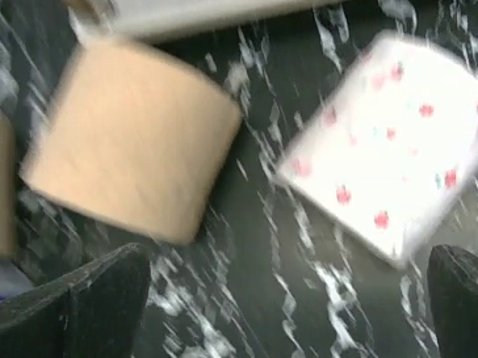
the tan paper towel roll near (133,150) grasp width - 116 millimeters.
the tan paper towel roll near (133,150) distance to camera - 321 millimeters.
